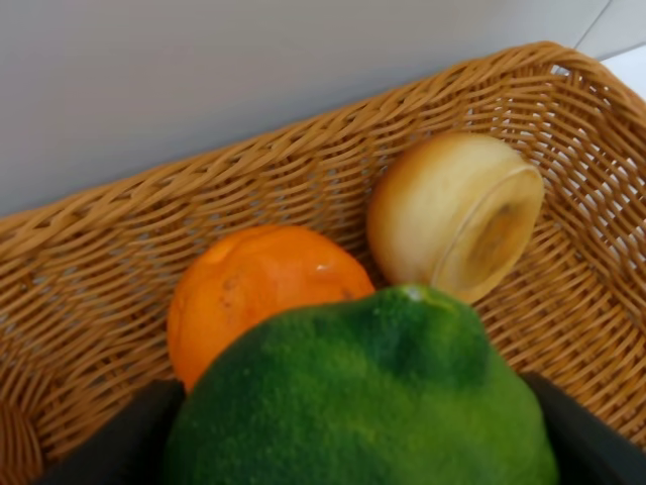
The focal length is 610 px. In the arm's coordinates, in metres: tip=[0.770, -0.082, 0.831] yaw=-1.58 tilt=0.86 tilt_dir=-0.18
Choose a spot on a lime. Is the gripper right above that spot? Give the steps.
Lime: pixel (363, 405)
Where the gripper would land: (344, 396)
Error right in the picture ≈ -0.008 m, after correcting for the viewing angle (in raw pixels, the point is right of the landing spot)
Error up in the picture ≈ -0.011 m
Picture right, in the arm's axes = (cos(yaw), sin(yaw)) = (cos(-1.58), sin(-1.58)) = (-0.009, -1.000)
Picture up, in the arm's axes = (-sin(yaw), cos(yaw)) = (1.000, -0.009)
Move = error right * picture right + error up * picture up = -0.008 * (-0.009, -1.000) + (-0.011) * (1.000, -0.009) = (-0.011, 0.008) m
New position = tip + move = (0.770, -0.082) + (-0.011, 0.008) = (0.759, -0.074) m
Length of the move = sqrt((-0.011)^2 + 0.008^2) = 0.014 m
Lined up (within 0.02 m)? 0.014 < 0.02, so yes
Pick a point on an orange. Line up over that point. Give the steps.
Orange: pixel (257, 288)
Where the gripper would land: (344, 396)
Error right in the picture ≈ -0.014 m
Error up in the picture ≈ 0.043 m
Picture right, in the arm's axes = (cos(yaw), sin(yaw)) = (cos(-1.58), sin(-1.58)) = (-0.009, -1.000)
Picture up, in the arm's axes = (-sin(yaw), cos(yaw)) = (1.000, -0.009)
Move = error right * picture right + error up * picture up = -0.014 * (-0.009, -1.000) + 0.043 * (1.000, -0.009) = (0.043, 0.014) m
New position = tip + move = (0.770, -0.082) + (0.043, 0.014) = (0.813, -0.068) m
Length of the move = sqrt(0.043^2 + 0.014^2) = 0.045 m
Lined up before moving (within 0.02 m)? 0.045 >= 0.02, so no
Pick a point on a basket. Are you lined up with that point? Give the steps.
Basket: pixel (92, 254)
Where the gripper would land: (344, 396)
Error right in the picture ≈ -0.068 m
Error up in the picture ≈ 0.059 m
Picture right, in the arm's axes = (cos(yaw), sin(yaw)) = (cos(-1.58), sin(-1.58)) = (-0.009, -1.000)
Picture up, in the arm's axes = (-sin(yaw), cos(yaw)) = (1.000, -0.009)
Move = error right * picture right + error up * picture up = -0.068 * (-0.009, -1.000) + 0.059 * (1.000, -0.009) = (0.060, 0.067) m
New position = tip + move = (0.770, -0.082) + (0.060, 0.067) = (0.830, -0.015) m
Length of the move = sqrt(0.060^2 + 0.067^2) = 0.090 m
Lined up (within 0.02 m)? 0.090 >= 0.02, so no
